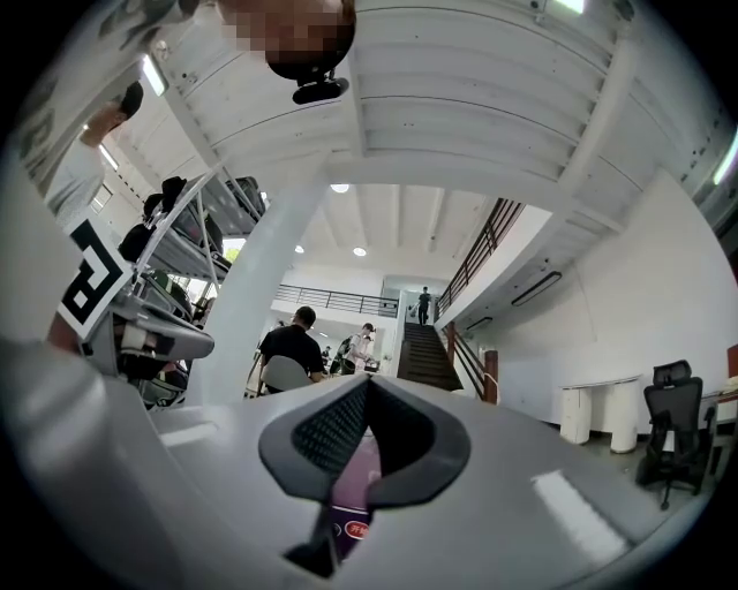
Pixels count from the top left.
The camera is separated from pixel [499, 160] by 1.16 meters.
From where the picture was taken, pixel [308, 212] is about 1.27 meters away.
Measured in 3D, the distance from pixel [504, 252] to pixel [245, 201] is 3.04 meters.
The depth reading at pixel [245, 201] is 0.91 meters.
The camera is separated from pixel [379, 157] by 1.30 meters.
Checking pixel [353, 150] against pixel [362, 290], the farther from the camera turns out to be pixel [362, 290].
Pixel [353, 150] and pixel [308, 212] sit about 0.68 meters from each other.
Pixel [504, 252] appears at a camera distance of 2.18 meters.
